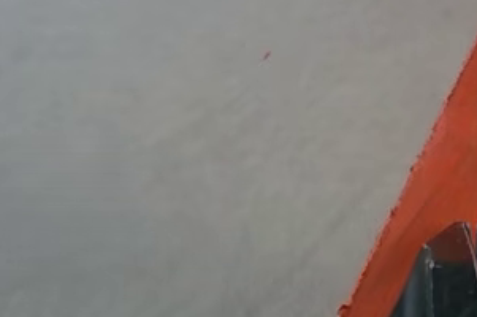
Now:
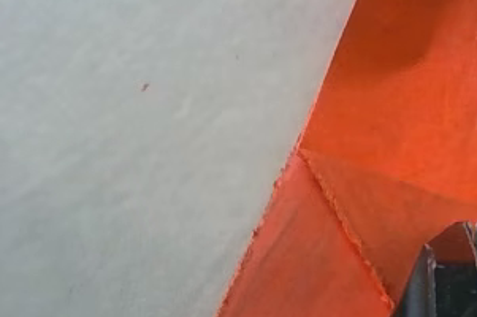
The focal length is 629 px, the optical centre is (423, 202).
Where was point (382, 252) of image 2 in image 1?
out of view
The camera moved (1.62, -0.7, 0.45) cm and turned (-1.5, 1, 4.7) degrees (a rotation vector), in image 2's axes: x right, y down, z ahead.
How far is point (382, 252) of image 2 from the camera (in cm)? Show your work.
Match in image 1: out of view, so can't triangulate
Depth ≈ 10.0 cm
